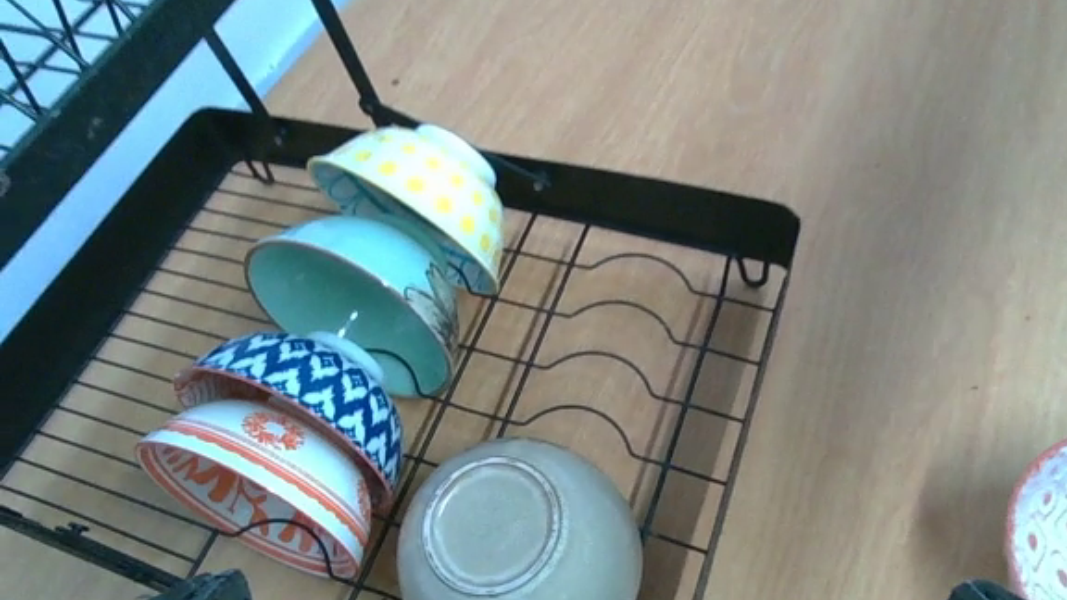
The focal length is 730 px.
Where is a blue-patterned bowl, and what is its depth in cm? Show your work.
Pixel: (306, 376)
Edges: (211, 351), (400, 453)
Size in the image = √((400 − 211)² + (453 − 351)²) = 215 px
Real size ≈ 9.5 cm
Depth = focal length × real size ÷ size in the image = 730 × 9.5 ÷ 215 = 32.3 cm
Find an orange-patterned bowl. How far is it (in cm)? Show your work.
Pixel: (256, 471)
Edges: (164, 427), (370, 530)
Size in the image = √((370 − 164)² + (530 − 427)²) = 230 px
Real size ≈ 9.7 cm
Depth = focal length × real size ÷ size in the image = 730 × 9.7 ÷ 230 = 30.8 cm
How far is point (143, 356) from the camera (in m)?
0.467
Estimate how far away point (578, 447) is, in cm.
39.9
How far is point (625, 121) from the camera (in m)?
0.520
